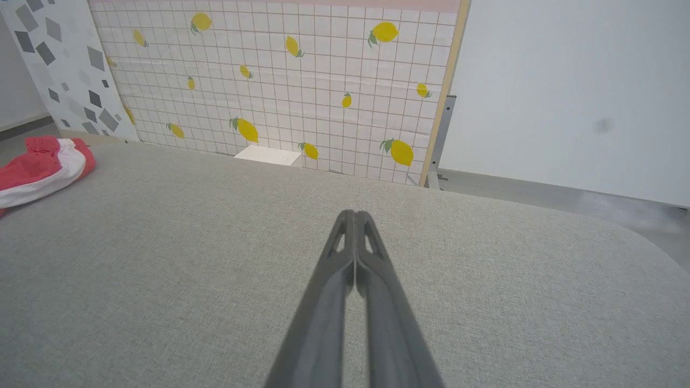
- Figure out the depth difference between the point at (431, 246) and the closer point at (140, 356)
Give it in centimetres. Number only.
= 11.3
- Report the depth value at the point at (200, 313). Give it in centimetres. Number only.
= 22.9
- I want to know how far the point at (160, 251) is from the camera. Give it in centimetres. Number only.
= 28.3
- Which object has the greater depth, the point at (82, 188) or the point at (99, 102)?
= point at (99, 102)
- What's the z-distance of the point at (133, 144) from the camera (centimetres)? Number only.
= 53.3
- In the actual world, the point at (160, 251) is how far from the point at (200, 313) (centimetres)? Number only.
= 10.0
